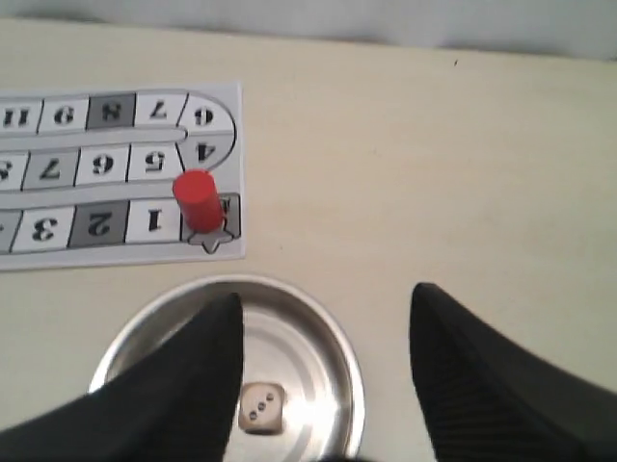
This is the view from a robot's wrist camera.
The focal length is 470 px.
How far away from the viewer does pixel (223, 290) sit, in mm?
Pixel (223, 290) sits about 358 mm away.
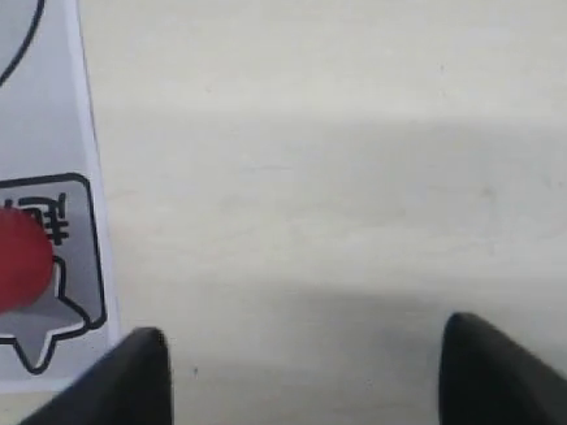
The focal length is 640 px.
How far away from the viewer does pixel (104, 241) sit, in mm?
Pixel (104, 241) sits about 201 mm away.
